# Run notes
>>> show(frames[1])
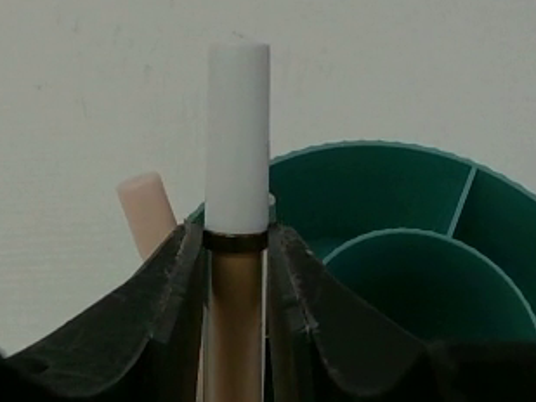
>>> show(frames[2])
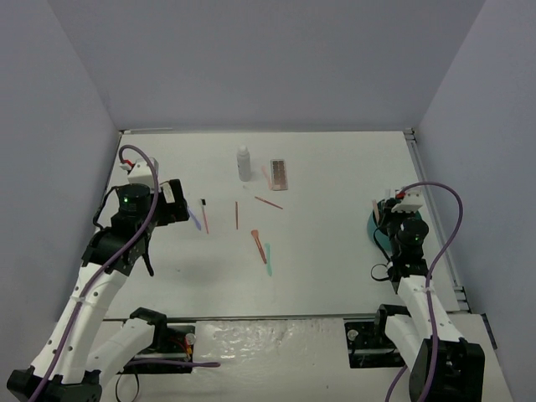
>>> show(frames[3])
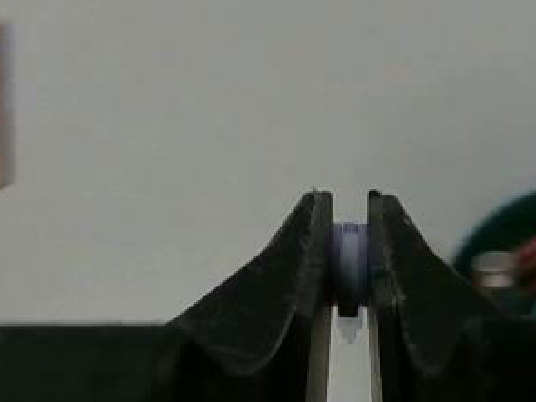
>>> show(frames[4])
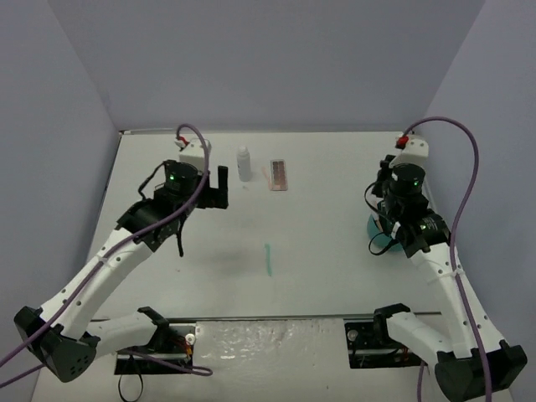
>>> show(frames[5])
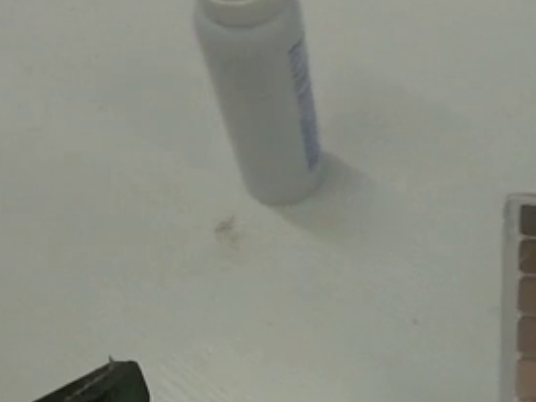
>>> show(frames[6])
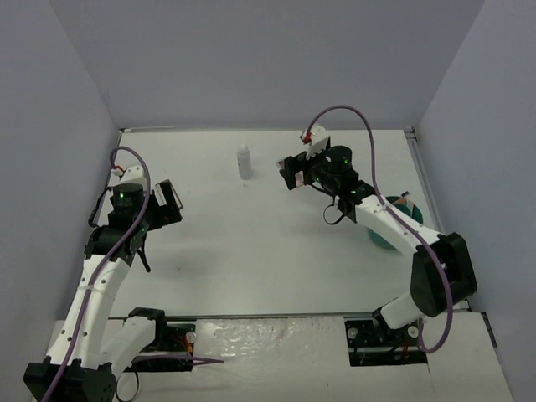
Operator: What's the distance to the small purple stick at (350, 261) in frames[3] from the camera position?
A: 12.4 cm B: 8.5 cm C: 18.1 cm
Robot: A
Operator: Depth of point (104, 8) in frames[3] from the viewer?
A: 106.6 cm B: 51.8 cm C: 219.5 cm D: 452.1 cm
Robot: B
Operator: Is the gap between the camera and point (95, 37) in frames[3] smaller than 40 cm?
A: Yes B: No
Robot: B
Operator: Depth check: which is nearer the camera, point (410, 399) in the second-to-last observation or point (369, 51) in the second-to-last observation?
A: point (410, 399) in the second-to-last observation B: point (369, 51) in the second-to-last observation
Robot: A
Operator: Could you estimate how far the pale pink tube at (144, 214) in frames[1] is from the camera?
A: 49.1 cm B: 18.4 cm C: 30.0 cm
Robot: B
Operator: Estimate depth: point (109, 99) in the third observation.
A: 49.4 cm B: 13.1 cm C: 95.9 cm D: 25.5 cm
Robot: A
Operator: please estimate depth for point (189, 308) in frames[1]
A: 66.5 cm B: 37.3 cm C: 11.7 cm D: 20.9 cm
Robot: C
